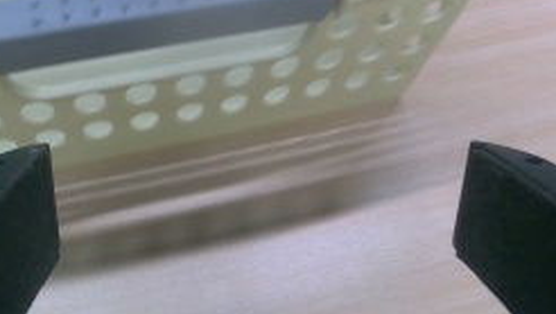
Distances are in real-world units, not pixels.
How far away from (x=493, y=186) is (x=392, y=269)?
84 millimetres

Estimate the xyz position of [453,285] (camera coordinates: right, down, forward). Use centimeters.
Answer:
(5.6, 4.2, 17.0)

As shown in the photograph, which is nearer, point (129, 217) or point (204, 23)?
point (204, 23)

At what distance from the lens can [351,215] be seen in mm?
177

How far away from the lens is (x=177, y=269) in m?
0.157

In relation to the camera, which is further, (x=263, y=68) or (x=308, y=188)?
(x=308, y=188)

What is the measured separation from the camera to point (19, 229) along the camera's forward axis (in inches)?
3.00

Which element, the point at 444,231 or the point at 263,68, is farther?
the point at 444,231

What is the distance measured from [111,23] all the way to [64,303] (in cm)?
9.4

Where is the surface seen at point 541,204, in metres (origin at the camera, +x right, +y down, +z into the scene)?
(0.039, 0.007, 0.081)

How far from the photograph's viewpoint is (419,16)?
154mm

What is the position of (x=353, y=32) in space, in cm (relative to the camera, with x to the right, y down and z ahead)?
(2.2, -3.7, 14.8)

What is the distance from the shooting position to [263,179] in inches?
7.00

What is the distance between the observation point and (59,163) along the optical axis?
0.162 metres

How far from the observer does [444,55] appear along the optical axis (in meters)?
0.222

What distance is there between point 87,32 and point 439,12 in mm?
109

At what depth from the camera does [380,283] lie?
0.166m

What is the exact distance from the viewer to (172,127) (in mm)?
164

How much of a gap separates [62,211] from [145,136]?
0.125 feet

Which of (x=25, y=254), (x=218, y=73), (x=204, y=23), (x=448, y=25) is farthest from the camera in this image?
(x=448, y=25)

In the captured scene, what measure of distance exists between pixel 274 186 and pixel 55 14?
0.102 meters

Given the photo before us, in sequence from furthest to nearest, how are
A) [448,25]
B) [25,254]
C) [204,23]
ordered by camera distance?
[448,25] → [204,23] → [25,254]

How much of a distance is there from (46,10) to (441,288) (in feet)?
0.473
